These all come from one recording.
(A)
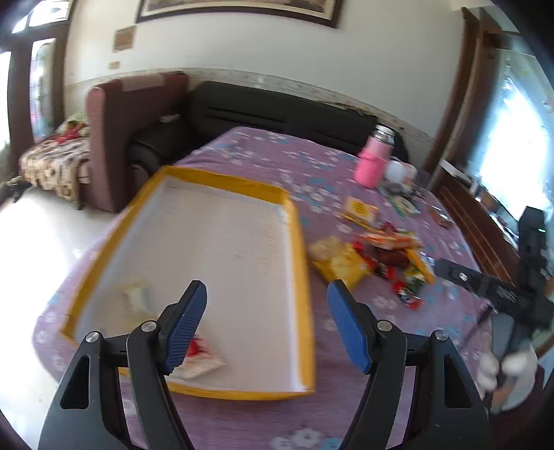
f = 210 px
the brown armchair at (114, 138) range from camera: 963 mm
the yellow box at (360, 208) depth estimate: 431 mm
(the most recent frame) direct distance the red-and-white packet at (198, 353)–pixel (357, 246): 281 mm
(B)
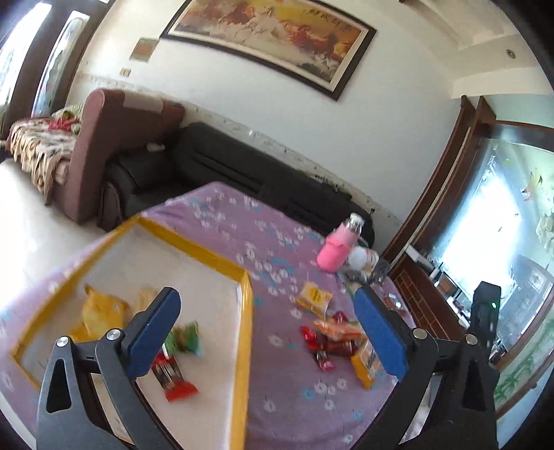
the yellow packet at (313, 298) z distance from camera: 434 mm
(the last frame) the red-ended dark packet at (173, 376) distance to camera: 171 mm
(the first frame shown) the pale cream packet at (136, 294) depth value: 182 mm
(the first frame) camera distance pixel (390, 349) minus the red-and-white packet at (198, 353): -113 mm
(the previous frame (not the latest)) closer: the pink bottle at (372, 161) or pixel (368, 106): The pink bottle at (372, 161)
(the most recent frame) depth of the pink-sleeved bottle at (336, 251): 596 mm
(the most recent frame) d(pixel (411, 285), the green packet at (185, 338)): 1508 mm
